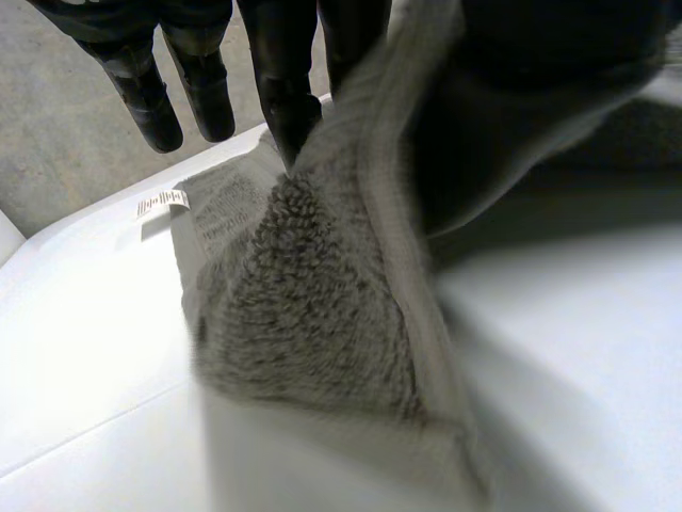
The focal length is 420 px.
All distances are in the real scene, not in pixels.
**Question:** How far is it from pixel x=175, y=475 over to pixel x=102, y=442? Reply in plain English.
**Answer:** A string stretched from pixel x=175, y=475 to pixel x=102, y=442 would measure 2.1in.

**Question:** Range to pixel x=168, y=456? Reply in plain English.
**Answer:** Along the camera's viewing axis, pixel x=168, y=456 is 7.0in out.

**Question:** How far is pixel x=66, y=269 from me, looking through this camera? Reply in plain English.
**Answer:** From the viewpoint of this photo, pixel x=66, y=269 is 16.2in away.

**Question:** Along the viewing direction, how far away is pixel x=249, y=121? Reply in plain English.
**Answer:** The distance from the camera to pixel x=249, y=121 is 25.5in.

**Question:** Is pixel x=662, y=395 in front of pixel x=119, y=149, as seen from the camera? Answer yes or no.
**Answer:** yes

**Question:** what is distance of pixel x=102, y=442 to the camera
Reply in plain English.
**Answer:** Measured from the camera, pixel x=102, y=442 is 7.7in away.

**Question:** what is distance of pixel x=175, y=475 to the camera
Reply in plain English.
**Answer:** Looking through the camera, pixel x=175, y=475 is about 6.6in away.

